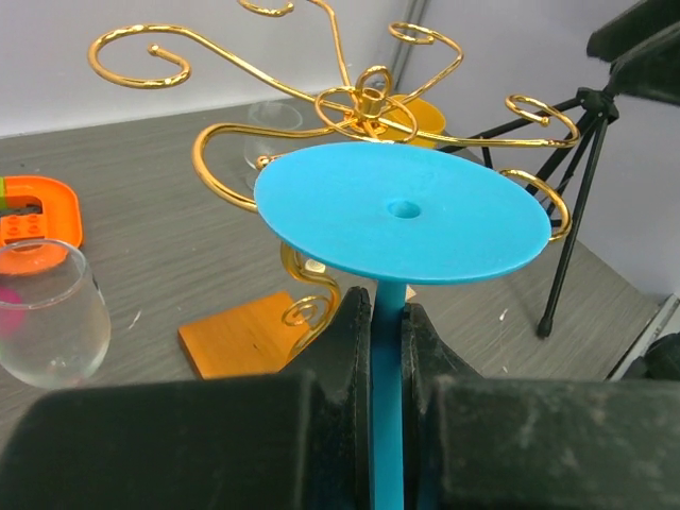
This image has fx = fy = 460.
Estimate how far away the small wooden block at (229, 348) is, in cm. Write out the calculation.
True size ≈ 11.0 cm
Edge pixels: (190, 362), (297, 325)
Apparent size = √((297 − 190)² + (362 − 325)²) = 113 px
Depth = focal length × true size ÷ apparent size = 460 × 11.0 ÷ 113 = 44.8 cm
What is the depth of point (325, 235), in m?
0.10
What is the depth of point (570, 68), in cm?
78.8
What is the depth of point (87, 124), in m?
0.65
